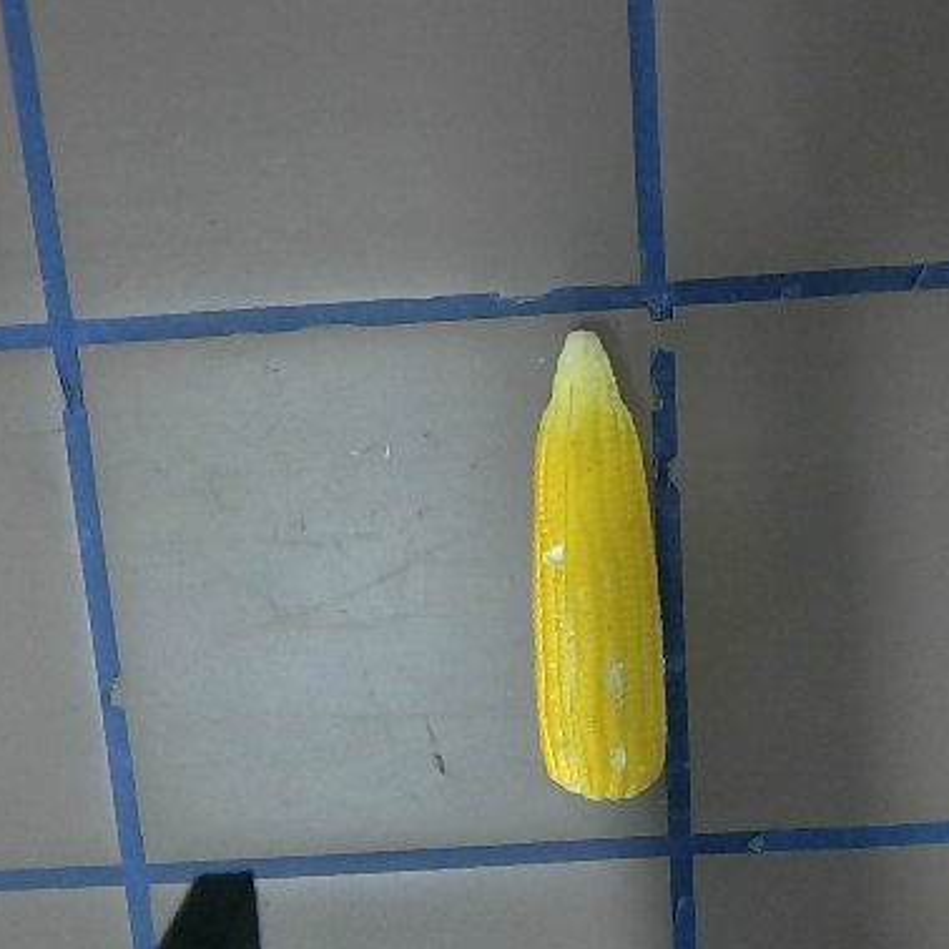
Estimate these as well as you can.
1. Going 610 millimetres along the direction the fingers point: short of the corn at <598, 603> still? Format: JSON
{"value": false}
